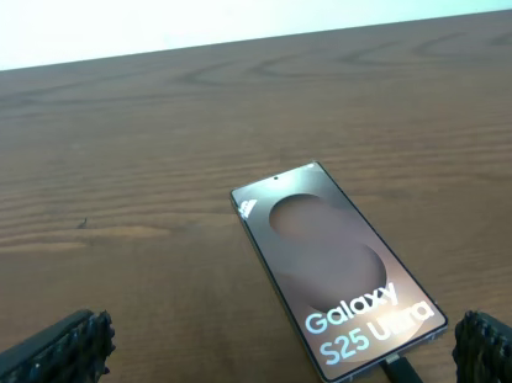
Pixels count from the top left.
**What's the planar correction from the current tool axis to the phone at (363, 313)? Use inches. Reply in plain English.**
To center the phone at (363, 313) on the tool axis, the gripper moves 1.8 inches to the right and 3.5 inches down.

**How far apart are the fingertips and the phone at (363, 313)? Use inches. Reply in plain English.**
The phone is located 5.7 inches from the end effector's fingertips.

